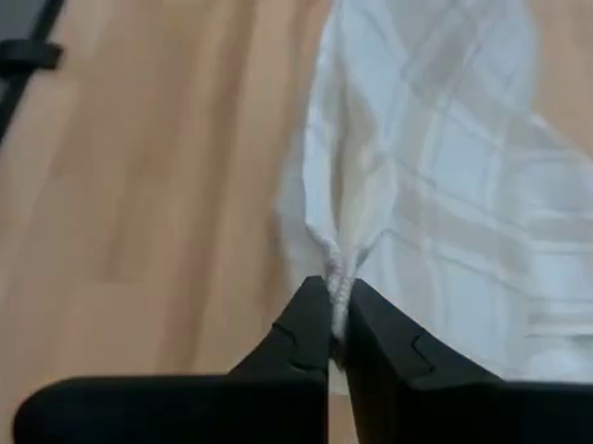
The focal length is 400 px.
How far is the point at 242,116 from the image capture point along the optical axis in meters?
0.351

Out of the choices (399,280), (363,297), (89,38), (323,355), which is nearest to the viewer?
(323,355)

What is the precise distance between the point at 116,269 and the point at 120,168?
0.280 ft

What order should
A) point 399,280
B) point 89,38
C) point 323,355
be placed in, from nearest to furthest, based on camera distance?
1. point 323,355
2. point 399,280
3. point 89,38

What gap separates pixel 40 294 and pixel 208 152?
161 mm

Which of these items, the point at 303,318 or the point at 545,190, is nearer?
the point at 303,318

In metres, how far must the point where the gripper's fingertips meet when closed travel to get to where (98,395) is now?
0.080

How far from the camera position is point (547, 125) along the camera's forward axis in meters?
0.349

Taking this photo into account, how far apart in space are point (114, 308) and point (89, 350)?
3.1 centimetres

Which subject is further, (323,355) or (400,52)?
(400,52)

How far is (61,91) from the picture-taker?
35.2 centimetres

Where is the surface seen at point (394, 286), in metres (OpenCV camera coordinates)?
(0.068, 0.045, 0.274)

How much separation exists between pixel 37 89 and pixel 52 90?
0.042 ft

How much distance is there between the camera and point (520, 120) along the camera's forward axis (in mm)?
348

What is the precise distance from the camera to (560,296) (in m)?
0.289

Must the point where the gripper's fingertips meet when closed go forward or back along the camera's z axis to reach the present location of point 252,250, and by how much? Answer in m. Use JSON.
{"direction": "forward", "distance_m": 0.193}

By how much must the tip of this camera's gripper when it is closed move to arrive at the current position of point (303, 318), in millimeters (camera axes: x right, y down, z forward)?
(-11, 0, -31)

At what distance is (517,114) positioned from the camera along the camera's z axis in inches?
13.80

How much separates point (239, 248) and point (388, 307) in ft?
0.743

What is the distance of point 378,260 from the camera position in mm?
278

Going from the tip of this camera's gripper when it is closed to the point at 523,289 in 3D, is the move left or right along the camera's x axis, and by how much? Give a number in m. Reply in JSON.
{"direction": "right", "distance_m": 0.153}

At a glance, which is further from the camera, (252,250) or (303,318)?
(252,250)

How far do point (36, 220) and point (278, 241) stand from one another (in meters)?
0.184

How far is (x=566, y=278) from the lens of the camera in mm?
295

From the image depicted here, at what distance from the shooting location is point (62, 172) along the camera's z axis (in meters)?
0.321

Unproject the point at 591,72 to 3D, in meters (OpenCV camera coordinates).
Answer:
(0.293, -0.149, 0.390)

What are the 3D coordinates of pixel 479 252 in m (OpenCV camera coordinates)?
(0.136, 0.023, 0.294)
